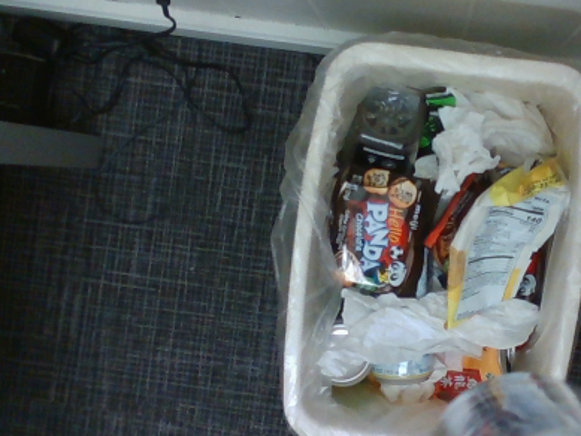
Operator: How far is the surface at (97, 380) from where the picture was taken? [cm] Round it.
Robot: about 118cm
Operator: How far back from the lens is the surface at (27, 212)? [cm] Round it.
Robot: about 117cm
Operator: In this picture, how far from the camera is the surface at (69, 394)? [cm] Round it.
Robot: about 118cm
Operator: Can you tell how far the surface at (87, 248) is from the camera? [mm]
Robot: about 1165mm
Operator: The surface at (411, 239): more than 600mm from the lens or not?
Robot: yep
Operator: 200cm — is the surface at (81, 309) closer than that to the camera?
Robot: yep
